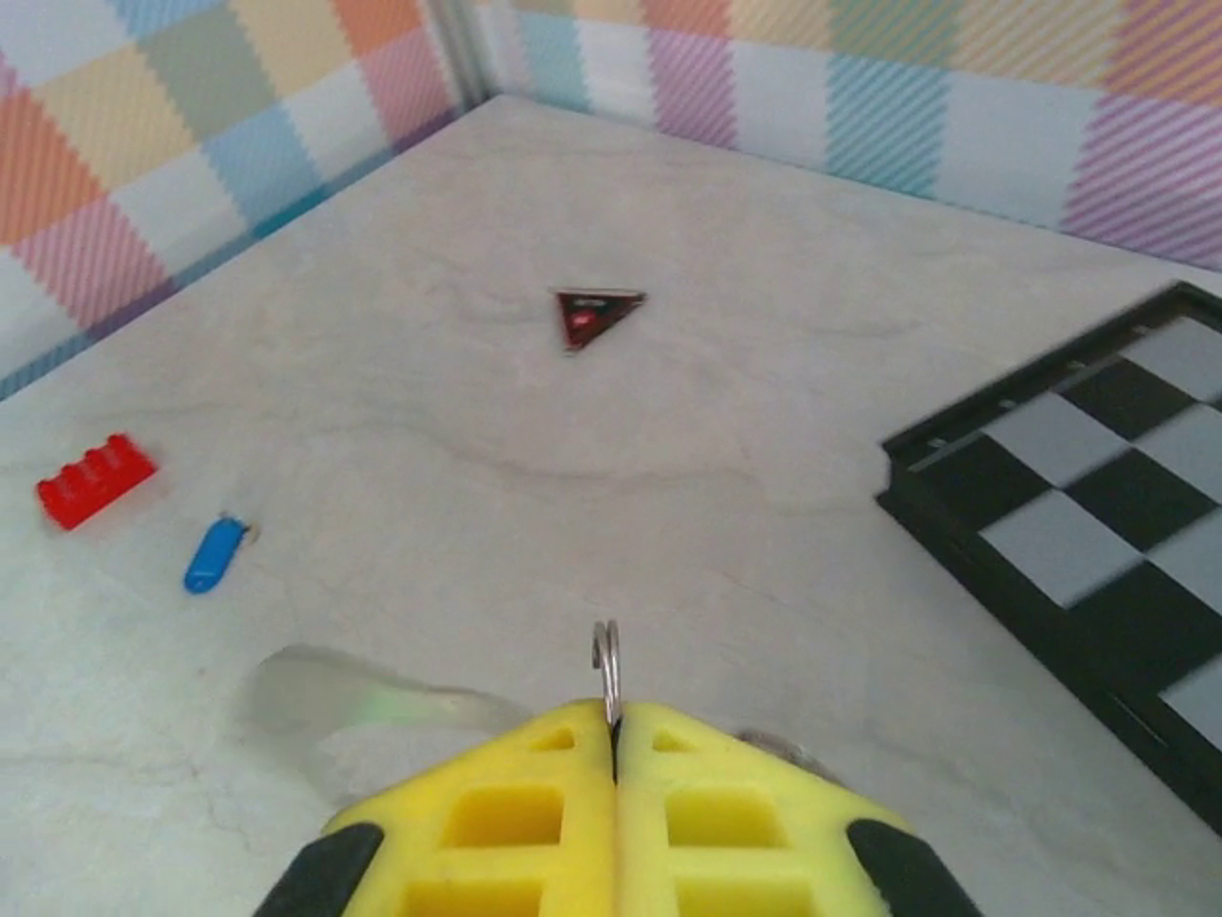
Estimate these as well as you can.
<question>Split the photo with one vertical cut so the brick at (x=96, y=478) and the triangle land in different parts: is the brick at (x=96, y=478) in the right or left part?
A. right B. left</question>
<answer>B</answer>
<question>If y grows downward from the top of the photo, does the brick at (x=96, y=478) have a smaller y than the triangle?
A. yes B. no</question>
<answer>B</answer>
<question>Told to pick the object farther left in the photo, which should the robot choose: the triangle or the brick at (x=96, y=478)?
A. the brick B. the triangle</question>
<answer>A</answer>
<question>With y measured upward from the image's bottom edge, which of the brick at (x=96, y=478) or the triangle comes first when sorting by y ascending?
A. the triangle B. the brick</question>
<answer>B</answer>
